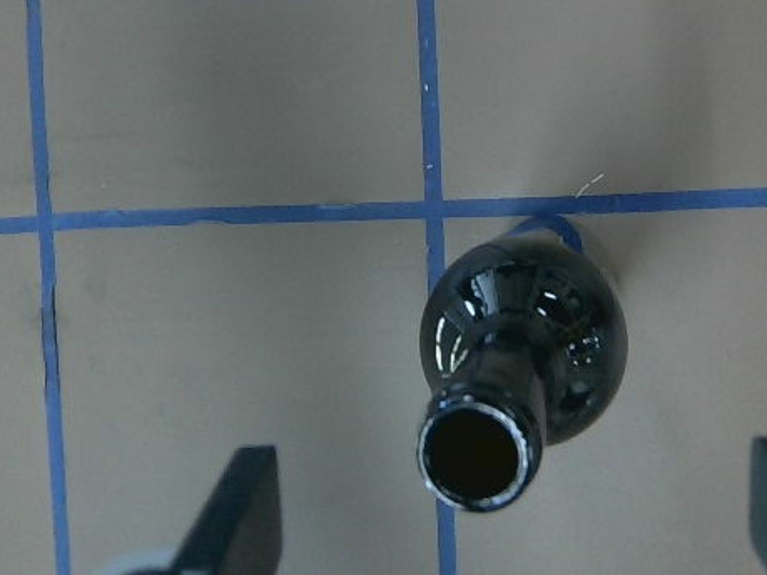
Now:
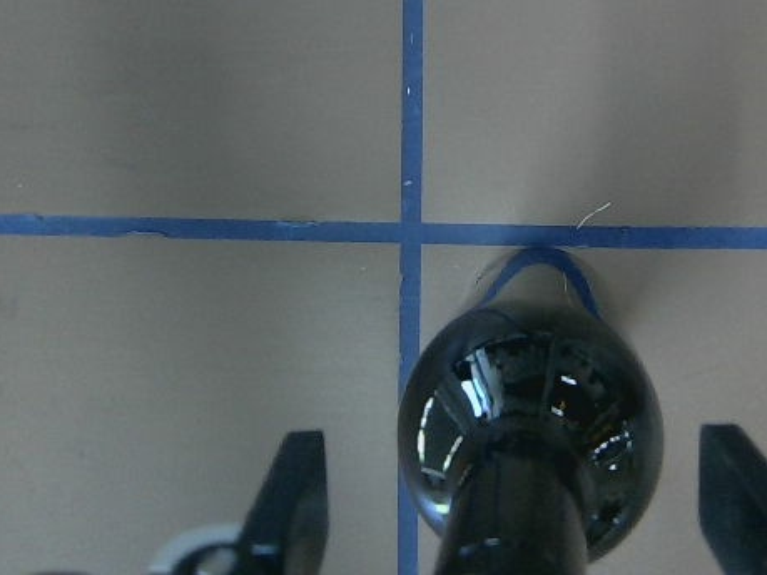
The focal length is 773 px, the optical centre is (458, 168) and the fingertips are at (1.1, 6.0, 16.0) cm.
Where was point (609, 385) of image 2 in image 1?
[583, 300]
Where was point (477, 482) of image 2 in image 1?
[469, 359]
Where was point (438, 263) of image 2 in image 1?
[458, 234]
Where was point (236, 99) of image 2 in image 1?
[281, 103]
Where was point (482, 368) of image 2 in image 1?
[480, 287]
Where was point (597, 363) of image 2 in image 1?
[575, 284]
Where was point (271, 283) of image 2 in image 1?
[317, 258]
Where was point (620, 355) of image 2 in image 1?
[594, 279]
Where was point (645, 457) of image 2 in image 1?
[611, 356]
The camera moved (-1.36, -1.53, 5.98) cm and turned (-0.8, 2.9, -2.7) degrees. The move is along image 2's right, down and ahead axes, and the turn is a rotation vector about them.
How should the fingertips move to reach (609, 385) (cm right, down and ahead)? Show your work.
Match in image 1: (583, 300)
Lens distortion: small
Without the rotation = (583, 300) rotated by (0.8, -2.9, 2.7) degrees = (537, 293)
Disparity in y = 293 − 385 = -92 px
Pixels from centre = 293 − 168 = 125 px
Depth = (focal length × move down − pixels from centre × move ahead) ÷ disparity = (773 × (-1.53) − 125 × 5.98) ÷ (-92) = (-1182.69 − 747.5) ÷ (-92) = -1930.19 ÷ (-92) = 21.0 cm
Right of the camera = (x − centre x) × depth ÷ focal length = (609 − 458) × 21.0 ÷ 773 = 4.1 cm
Down from the camera = (y − centre y) × depth ÷ focal length = (385 − 168) × 21.0 ÷ 773 = 5.9 cm
Offset = (right, down, depth) − fingertips = (4.1, 5.9, 21.0) − (1.1, 6.0, 16.0) = (3.0, -0.1, 5.0) cm
Between the fingers? no
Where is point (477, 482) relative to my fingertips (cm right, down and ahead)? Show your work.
Match in image 1: (469, 359)
Lens distortion: small
Without the rotation = (469, 359) rotated by (0.8, -2.9, 2.7) degrees = (421, 347)
Disparity in y = 347 − 482 = -135 px
Pixels from centre = 347 − 168 = 179 px
Depth = (focal length × move down − pixels from centre × move ahead) ÷ disparity = (773 × (-1.53) − 179 × 5.98) ÷ (-135) = (-1182.69 − 1070.42) ÷ (-135) = -2253.11 ÷ (-135) = 16.7 cm
Right of the camera = (x − centre x) × depth ÷ focal length = (477 − 458) × 16.7 ÷ 773 = 0.4 cm
Down from the camera = (y − centre y) × depth ÷ focal length = (482 − 168) × 16.7 ÷ 773 = 6.8 cm
Offset = (right, down, depth) − fingertips = (0.4, 6.8, 16.7) − (1.1, 6.0, 16.0) = (-0.7, 0.8, 0.7) cm
Between the fingers? maybe
